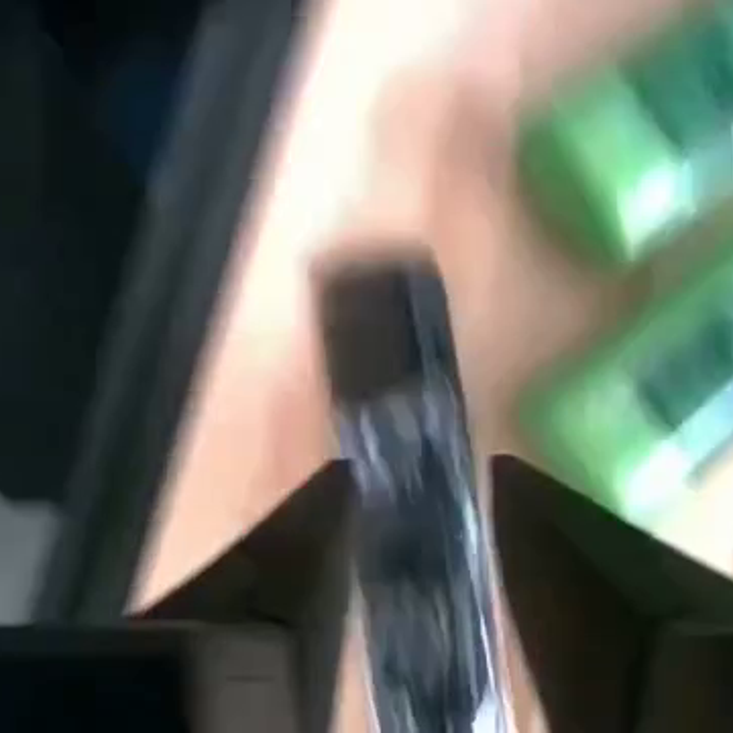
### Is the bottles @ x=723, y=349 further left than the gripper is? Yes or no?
No.

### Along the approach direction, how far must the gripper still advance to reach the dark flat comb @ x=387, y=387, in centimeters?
2.4

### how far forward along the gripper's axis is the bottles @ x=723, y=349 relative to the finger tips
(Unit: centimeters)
3.2

